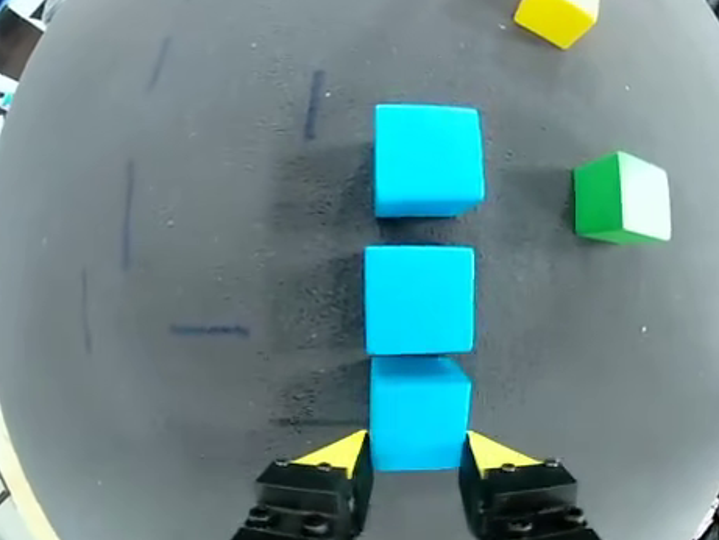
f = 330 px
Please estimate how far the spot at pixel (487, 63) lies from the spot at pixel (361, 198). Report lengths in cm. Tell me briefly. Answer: roughly 8.3 cm
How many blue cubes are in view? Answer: Three blue cubes
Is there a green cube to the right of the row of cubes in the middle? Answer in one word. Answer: Yes
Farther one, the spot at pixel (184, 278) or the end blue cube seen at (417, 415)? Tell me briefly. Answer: That's the spot at pixel (184, 278).
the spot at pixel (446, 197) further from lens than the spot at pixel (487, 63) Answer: No
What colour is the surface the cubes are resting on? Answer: The surface is dark grey.
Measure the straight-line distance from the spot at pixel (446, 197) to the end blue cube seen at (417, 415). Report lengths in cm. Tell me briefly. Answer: It comes to 6.3 cm.
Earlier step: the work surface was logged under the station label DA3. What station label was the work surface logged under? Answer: The work surface was logged under the station label DA3.
